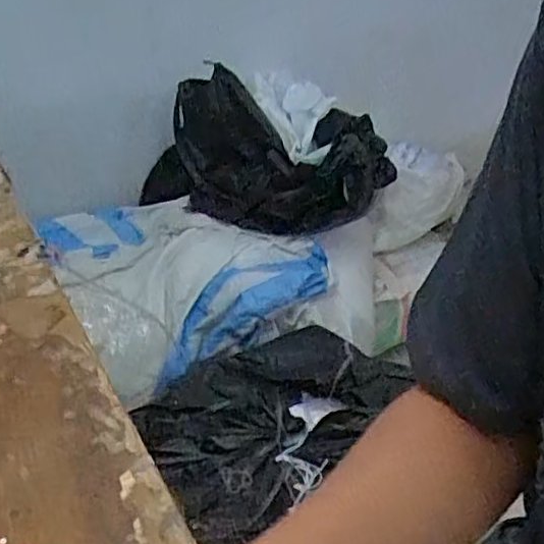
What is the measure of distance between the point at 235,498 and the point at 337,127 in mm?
834

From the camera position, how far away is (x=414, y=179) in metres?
1.437

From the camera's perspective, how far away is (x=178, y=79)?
1.219 m

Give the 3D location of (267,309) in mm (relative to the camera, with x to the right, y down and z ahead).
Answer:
(-7, 61, 1078)

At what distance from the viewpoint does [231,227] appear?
48.44 inches

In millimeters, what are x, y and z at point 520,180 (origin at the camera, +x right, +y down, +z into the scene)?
(107, -40, 283)

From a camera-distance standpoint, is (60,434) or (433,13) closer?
(60,434)

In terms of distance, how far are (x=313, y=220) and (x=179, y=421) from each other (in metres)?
0.478

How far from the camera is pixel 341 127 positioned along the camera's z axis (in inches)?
54.59

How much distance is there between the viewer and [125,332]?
104.4 cm

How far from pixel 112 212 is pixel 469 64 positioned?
952 millimetres

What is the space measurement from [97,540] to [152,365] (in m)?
0.698

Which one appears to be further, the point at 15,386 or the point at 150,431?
the point at 150,431

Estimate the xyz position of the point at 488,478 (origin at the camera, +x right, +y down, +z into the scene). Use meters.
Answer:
(0.113, 0.107, 0.343)

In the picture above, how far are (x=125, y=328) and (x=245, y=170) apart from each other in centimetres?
36.7

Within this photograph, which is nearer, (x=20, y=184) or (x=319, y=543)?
(x=319, y=543)

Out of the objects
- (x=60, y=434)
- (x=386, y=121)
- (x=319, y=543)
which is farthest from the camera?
(x=386, y=121)

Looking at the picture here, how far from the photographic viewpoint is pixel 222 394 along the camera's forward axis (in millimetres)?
957

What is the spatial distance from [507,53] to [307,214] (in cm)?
84.1

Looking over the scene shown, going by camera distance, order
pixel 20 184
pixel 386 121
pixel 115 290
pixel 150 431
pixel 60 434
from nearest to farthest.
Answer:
pixel 60 434 < pixel 150 431 < pixel 115 290 < pixel 20 184 < pixel 386 121

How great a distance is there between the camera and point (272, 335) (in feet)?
3.593

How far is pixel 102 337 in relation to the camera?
3.375ft

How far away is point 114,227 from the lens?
52.31 inches
